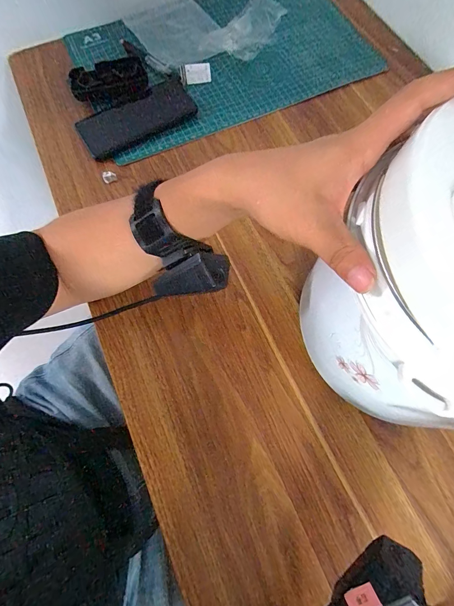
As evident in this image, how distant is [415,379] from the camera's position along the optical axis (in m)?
0.174

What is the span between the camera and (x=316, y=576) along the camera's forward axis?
280mm

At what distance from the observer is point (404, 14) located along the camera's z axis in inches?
29.01

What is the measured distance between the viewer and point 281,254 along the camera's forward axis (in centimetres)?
39.2

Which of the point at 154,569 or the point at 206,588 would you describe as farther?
the point at 154,569

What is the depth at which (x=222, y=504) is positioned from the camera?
303 mm

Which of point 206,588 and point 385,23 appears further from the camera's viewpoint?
point 385,23

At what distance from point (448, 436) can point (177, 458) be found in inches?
10.82

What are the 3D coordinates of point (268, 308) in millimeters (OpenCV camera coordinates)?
(49, 7, 370)

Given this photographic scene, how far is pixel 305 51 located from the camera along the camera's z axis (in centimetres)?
50.4

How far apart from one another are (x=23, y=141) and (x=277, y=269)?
67.0 cm

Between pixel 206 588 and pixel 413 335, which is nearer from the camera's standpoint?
pixel 413 335

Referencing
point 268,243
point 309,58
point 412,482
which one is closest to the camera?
point 412,482

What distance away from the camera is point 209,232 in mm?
253

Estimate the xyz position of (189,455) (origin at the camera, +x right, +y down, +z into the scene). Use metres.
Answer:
(-0.037, 0.152, 0.318)

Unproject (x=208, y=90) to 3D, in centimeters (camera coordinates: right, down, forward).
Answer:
(-2.9, -32.9, 49.2)

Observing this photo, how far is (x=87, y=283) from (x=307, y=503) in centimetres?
29.3

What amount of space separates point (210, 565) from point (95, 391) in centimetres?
28.1

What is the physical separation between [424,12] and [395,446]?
3.147 ft

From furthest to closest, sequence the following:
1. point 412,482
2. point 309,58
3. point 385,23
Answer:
point 385,23 → point 309,58 → point 412,482

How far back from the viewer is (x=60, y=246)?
0.911 feet

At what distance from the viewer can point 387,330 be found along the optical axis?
17.9 cm

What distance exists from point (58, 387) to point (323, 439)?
1.249 feet
